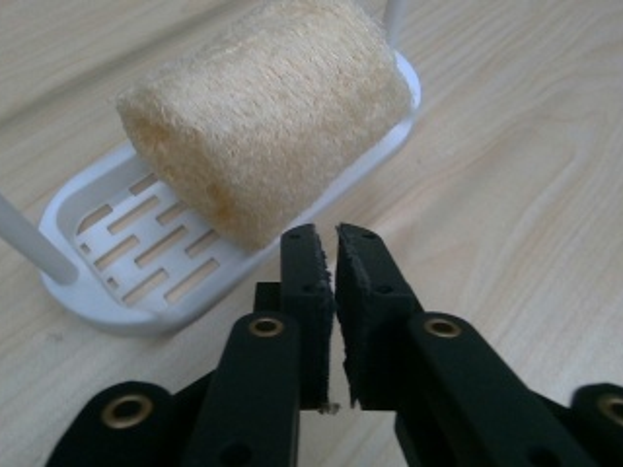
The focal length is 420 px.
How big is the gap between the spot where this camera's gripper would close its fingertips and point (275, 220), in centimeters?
3.1

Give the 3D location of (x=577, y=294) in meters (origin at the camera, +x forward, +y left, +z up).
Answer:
(0.161, -0.098, -0.023)

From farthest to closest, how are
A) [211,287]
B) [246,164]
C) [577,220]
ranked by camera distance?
[577,220]
[211,287]
[246,164]

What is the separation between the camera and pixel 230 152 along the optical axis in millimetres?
117

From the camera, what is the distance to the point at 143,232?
6.13 inches

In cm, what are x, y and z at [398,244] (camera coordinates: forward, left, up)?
(16.4, -3.3, -0.4)

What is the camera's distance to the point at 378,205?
17.2cm

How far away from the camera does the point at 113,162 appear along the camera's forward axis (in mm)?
154

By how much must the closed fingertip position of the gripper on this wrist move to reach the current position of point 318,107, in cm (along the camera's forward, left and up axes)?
(1.2, 0.2, 4.5)

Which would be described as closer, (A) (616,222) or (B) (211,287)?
(B) (211,287)

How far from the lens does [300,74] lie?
0.12 meters

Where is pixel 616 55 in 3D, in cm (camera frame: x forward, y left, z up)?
(22.5, -15.7, 9.2)

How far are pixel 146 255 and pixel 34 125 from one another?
8.6 cm

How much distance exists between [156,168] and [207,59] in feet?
0.12

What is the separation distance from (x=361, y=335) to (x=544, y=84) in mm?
192

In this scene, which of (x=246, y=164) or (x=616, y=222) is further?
(x=616, y=222)

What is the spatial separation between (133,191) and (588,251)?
18.0 centimetres

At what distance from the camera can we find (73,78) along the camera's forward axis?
19.1 centimetres

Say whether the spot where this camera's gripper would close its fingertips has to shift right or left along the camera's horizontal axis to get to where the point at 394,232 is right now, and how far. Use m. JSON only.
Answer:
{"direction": "right", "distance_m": 0.028}

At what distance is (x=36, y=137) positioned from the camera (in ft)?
0.57

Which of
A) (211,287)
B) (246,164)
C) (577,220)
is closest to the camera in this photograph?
(246,164)

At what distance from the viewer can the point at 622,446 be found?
5.1cm

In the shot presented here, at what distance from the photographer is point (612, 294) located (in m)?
0.16

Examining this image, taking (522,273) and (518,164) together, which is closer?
(522,273)

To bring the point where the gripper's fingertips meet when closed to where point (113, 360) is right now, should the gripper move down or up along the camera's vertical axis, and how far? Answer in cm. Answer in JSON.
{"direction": "down", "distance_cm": 3.5}

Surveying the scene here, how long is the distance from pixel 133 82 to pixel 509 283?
0.18 meters

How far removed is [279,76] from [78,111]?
113 mm
